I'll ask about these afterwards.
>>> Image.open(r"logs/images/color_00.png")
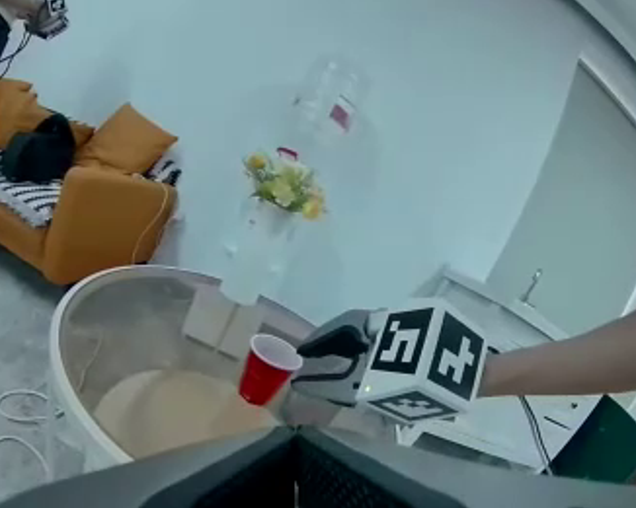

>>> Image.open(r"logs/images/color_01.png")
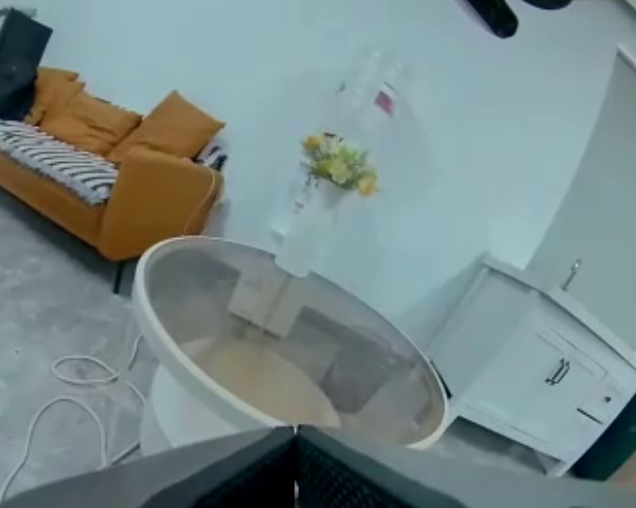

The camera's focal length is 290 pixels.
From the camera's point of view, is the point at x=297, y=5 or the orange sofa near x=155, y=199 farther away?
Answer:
the point at x=297, y=5
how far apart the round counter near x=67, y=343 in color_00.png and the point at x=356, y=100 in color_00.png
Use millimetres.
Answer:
1214 millimeters
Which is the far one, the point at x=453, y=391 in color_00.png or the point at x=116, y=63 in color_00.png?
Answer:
the point at x=116, y=63 in color_00.png
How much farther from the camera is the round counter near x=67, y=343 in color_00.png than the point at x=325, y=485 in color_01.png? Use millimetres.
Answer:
187 millimeters
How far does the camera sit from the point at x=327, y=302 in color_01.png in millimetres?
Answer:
705 millimeters
